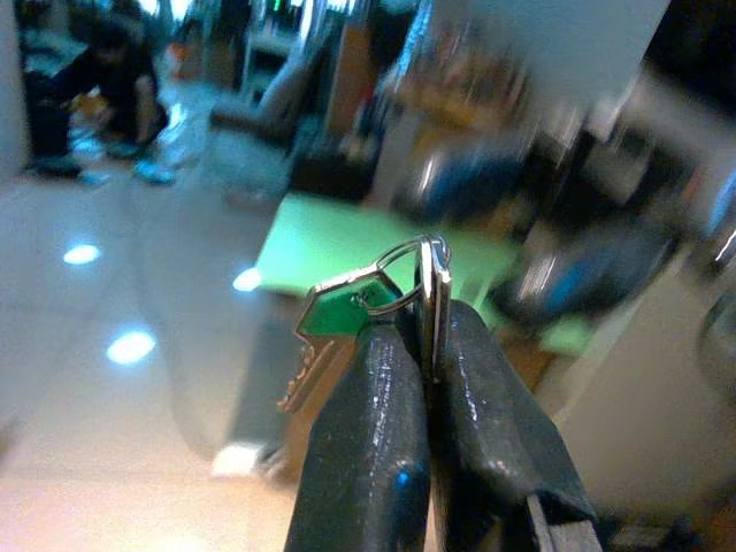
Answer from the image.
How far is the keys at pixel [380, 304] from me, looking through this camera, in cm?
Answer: 9.8 cm
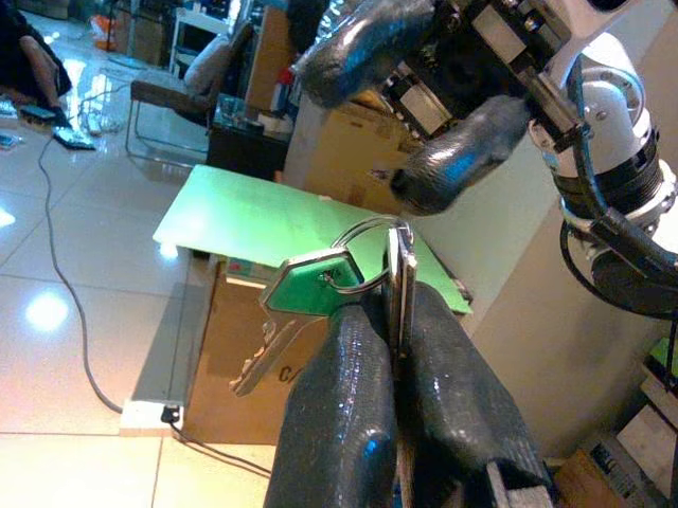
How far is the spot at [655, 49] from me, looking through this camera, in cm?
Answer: 68.1 cm
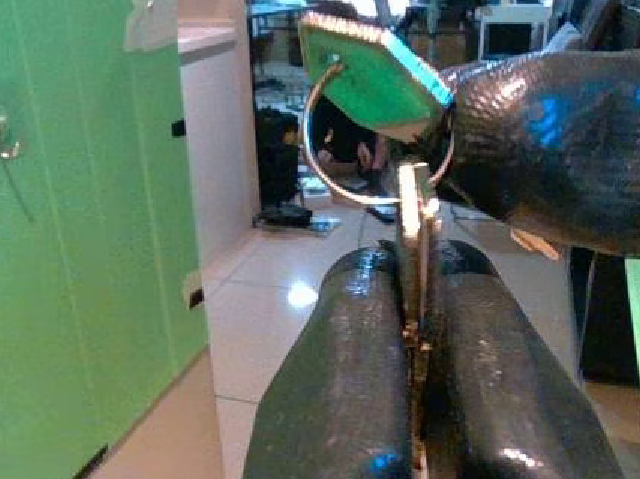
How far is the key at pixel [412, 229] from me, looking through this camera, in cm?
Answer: 7.8 cm
